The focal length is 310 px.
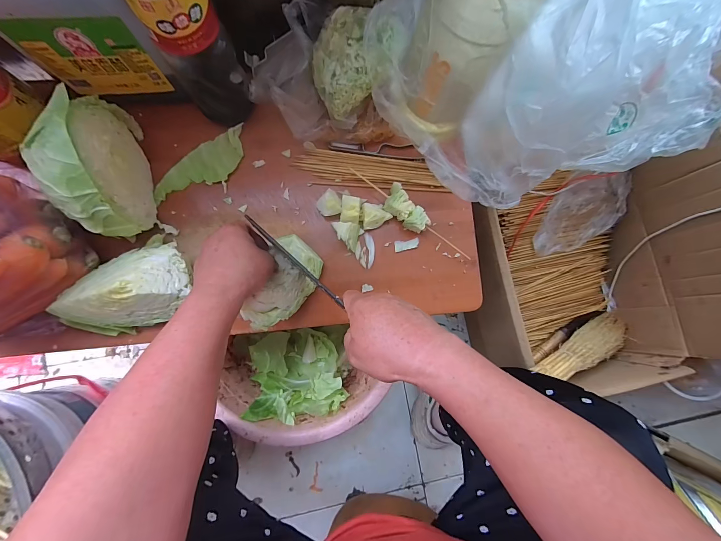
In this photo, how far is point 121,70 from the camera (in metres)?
0.381

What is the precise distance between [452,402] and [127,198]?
420mm

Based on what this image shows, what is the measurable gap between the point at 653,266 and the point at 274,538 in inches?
27.99

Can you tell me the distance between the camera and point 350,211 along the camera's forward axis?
0.432 metres

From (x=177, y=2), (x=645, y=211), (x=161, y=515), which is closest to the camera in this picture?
(x=161, y=515)

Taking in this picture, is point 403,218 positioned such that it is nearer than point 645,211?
Yes

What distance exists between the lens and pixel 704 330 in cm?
48.7

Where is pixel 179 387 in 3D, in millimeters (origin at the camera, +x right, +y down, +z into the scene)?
(-136, 88, 232)

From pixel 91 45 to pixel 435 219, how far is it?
0.466 meters

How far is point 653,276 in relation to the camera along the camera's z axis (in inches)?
21.64

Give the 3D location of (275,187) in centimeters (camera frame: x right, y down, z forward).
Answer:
(-12.6, -12.2, 45.6)

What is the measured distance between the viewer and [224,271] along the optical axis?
11.83 inches

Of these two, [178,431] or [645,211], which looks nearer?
[178,431]

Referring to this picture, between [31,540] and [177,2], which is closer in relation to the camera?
[31,540]

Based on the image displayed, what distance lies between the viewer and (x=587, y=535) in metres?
0.201

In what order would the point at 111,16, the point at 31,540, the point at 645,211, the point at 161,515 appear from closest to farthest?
1. the point at 31,540
2. the point at 161,515
3. the point at 111,16
4. the point at 645,211

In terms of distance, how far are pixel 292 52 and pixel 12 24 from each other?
28.6 centimetres

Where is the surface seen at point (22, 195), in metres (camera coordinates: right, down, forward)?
(-0.390, -0.086, 0.356)

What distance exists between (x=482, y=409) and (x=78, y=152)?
44.0cm

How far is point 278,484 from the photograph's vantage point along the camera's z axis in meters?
0.645

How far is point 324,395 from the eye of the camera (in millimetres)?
562

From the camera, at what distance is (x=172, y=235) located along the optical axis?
1.434 feet

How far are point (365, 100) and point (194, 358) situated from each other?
0.391 metres
